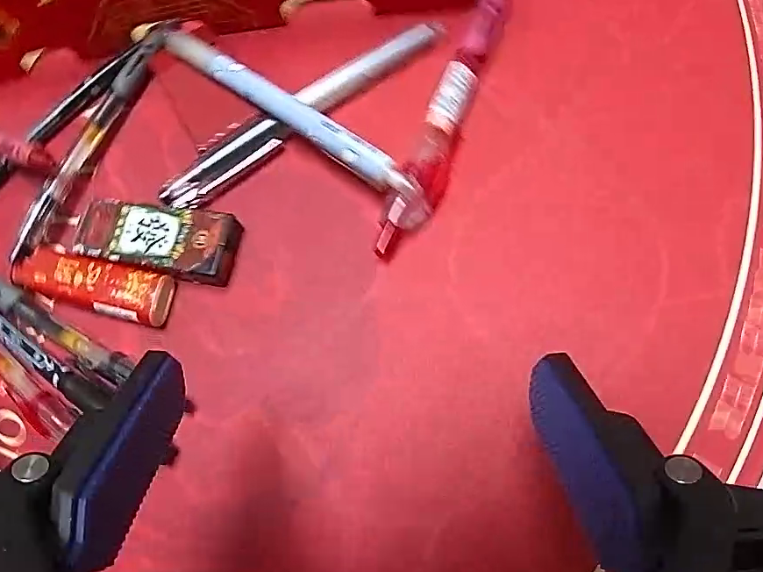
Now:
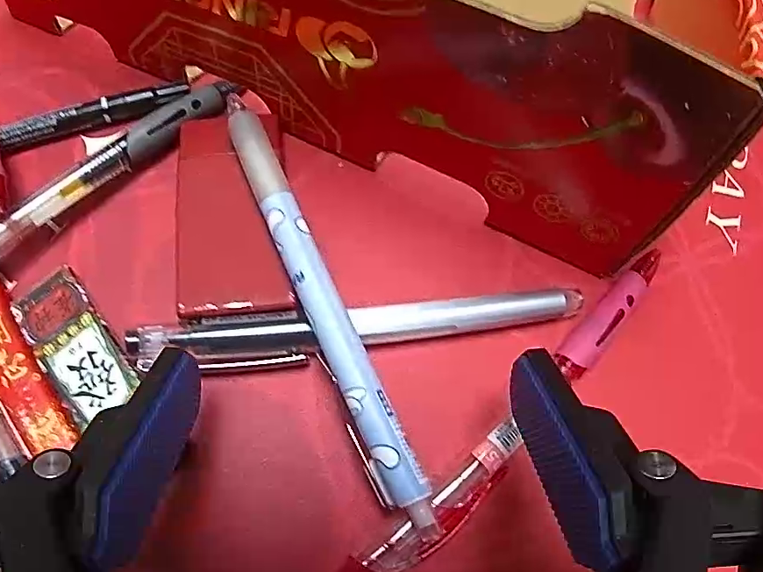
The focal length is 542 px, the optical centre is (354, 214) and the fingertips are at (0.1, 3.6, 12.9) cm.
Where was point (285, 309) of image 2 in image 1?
[259, 117]
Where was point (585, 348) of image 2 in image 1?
[473, 42]
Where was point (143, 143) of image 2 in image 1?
[128, 84]
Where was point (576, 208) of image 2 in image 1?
out of view
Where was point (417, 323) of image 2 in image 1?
[343, 80]
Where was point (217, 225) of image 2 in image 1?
[198, 96]
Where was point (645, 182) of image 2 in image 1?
out of view
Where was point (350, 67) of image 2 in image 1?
out of view
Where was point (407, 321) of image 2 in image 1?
[336, 83]
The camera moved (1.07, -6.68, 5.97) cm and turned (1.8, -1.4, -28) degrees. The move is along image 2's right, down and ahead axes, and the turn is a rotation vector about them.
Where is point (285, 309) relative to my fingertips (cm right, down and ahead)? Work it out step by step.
Match in image 1: (259, 117)
Lens distortion: small
Without the rotation = (259, 117) rotated by (-1.8, 1.4, 28) degrees = (325, 104)
Shift in y = 104 - 309 = -205 px
Pixels from centre = 104 - 214 = -110 px
Depth = (focal length × move down - pixels from centre × move ahead) / shift = (542 × (-6.68) - (-110) × 5.97) / (-205) = (-3620.56 - (-656.7)) / (-205) = -2963.86 / (-205) = 14.5 cm
Right of the camera = (x - centre x) × depth / focal length = (285 - 354) × 14.5 / 542 = -1.8 cm
Down from the camera = (y - centre y) × depth / focal length = (309 - 214) × 14.5 / 542 = 2.5 cm
From the fingertips = (right, down, depth) - fingertips = (-1.8, 2.5, 14.5) - (0.1, 3.6, 12.9) = (-1.9, -1.1, 1.6) cm
Between the fingers? no
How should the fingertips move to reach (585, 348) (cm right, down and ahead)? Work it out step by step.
Match in image 1: (473, 42)
Lens distortion: too large to triangulate
Estimated depth ≈ 13.7 cm
Right of the camera ≈ 6.4 cm
Down from the camera ≈ 3.7 cm
From the fingertips = (right, down, depth) - fingertips = (6.4, 3.7, 13.7) - (0.1, 3.6, 12.9) = (6.3, 0.1, 0.8) cm
Between the fingers? no
